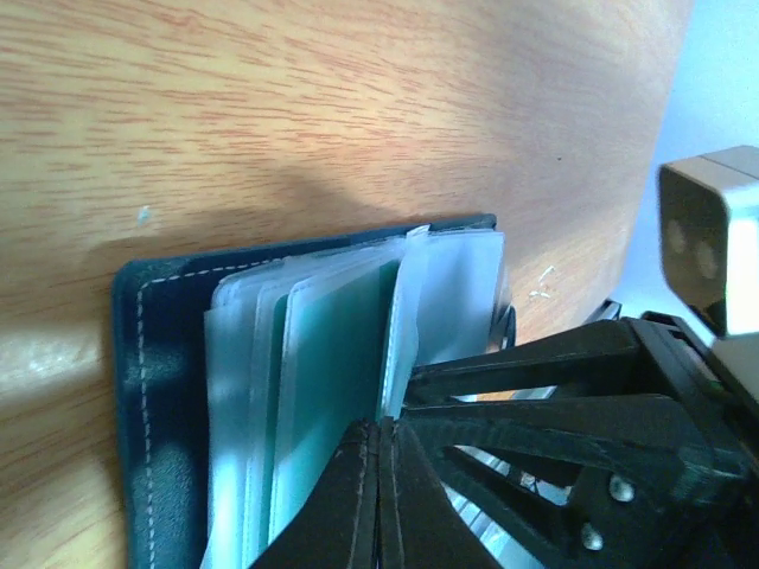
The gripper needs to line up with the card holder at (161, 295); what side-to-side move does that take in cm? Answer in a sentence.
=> I'd say 3.9cm to the left.
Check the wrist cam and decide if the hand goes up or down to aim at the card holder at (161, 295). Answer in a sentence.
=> Shift up.
